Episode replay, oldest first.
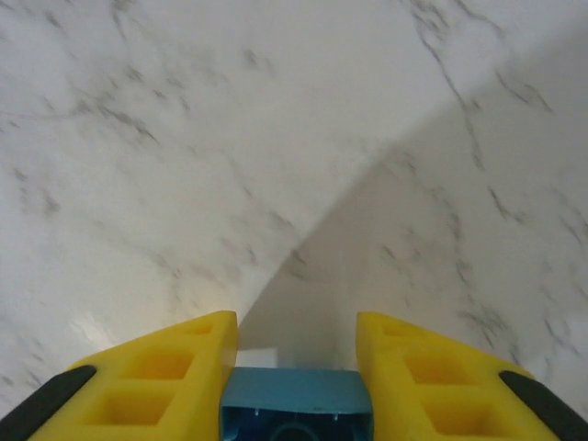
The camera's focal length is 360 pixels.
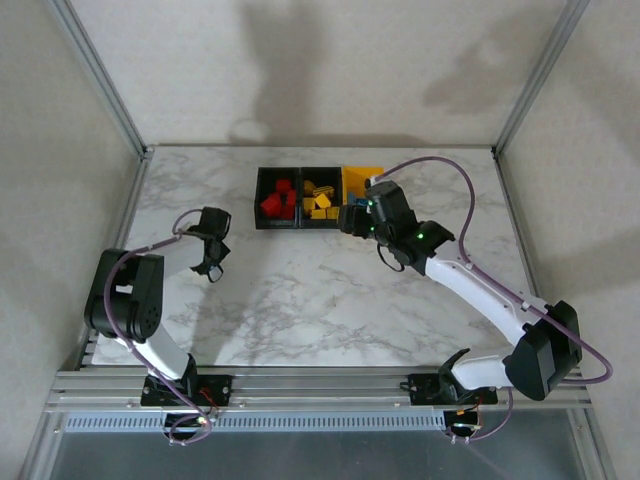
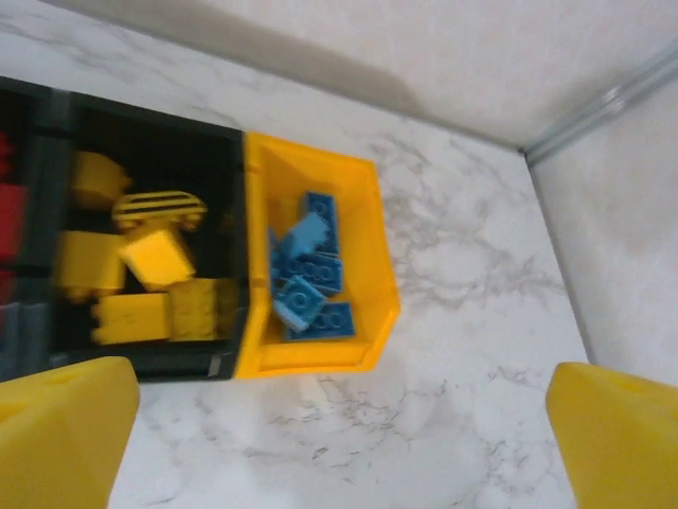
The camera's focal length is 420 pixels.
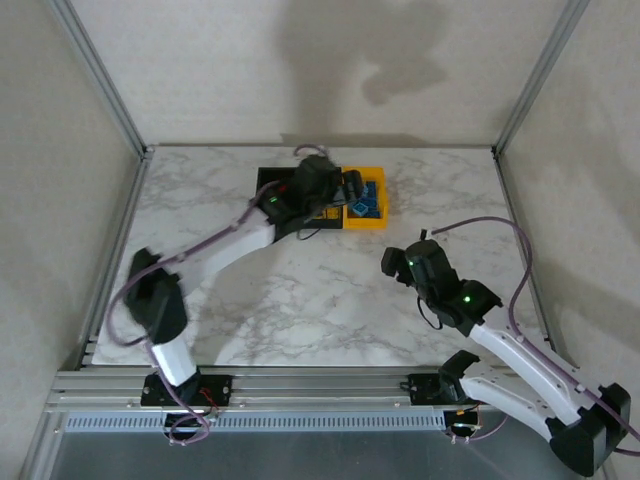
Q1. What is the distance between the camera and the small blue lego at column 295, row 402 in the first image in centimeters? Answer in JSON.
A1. {"result_cm": 7}

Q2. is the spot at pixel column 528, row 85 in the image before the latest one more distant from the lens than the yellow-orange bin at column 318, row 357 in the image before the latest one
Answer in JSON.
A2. {"result": true}

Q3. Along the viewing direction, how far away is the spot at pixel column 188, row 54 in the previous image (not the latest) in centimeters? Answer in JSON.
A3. {"result_cm": 42}

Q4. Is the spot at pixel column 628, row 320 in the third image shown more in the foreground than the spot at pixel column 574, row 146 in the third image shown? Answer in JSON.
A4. {"result": true}

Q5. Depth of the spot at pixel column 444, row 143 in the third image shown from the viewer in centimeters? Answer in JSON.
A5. {"result_cm": 58}

